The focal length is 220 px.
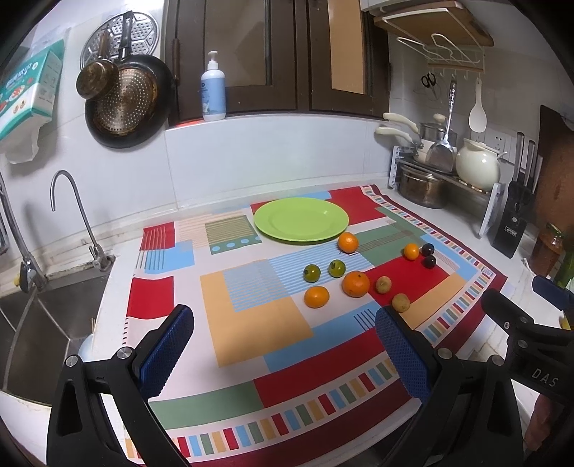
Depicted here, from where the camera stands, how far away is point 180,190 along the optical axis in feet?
1.616

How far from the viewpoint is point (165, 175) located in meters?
0.457

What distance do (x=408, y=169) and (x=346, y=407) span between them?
679 millimetres

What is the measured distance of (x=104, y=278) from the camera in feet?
1.155

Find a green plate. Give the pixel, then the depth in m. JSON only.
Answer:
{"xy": [301, 219], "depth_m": 0.514}

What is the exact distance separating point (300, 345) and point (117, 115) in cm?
53.9

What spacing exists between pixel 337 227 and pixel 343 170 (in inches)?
11.06

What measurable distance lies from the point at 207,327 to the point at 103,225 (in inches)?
17.09

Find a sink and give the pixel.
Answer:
(32, 316)

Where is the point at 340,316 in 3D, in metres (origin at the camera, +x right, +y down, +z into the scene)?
(0.077, 0.100, 0.287)

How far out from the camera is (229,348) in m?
0.247

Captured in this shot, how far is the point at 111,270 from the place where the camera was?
37.2cm

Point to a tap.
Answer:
(82,213)

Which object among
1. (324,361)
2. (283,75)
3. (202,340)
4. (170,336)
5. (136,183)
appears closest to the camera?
(170,336)

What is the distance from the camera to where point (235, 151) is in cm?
49.7

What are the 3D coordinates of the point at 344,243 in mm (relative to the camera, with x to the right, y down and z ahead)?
(109, -1, 396)

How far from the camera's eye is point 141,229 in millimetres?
474

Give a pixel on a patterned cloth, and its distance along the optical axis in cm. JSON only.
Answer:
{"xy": [251, 323], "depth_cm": 28.0}

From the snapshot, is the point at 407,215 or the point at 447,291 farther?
the point at 407,215

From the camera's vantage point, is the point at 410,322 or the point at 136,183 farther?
the point at 136,183

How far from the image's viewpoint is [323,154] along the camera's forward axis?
1.956 ft
